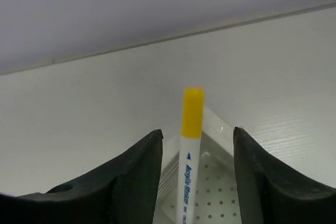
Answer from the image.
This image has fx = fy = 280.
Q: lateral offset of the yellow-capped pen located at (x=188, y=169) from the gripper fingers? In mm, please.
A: 7 mm left.
